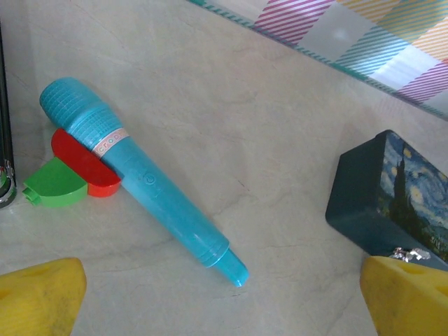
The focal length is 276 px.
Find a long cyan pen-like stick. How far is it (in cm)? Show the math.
Location: (140, 176)
Endpoints: (48, 84), (248, 273)
Apparent span = sqrt((248 - 48)^2 + (273 - 84)^2) = 275 px
Real span ≈ 23.4 cm
Depth = focal length * real span / apparent span = 276 * 23.4 / 275 = 23.5 cm
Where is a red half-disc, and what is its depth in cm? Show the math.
Location: (84, 164)
Endpoints: (52, 138), (113, 194)
Apparent span = sqrt((113 - 52)^2 + (194 - 138)^2) = 83 px
Real span ≈ 6.4 cm
Depth = focal length * real span / apparent span = 276 * 6.4 / 83 = 21.3 cm
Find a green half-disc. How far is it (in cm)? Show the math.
Location: (57, 185)
Endpoints: (40, 204), (73, 171)
Apparent span = sqrt((73 - 40)^2 + (204 - 171)^2) = 47 px
Real span ≈ 3.7 cm
Depth = focal length * real span / apparent span = 276 * 3.7 / 47 = 21.7 cm
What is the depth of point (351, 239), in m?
0.345
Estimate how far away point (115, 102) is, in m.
0.279
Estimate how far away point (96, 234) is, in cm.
22.9
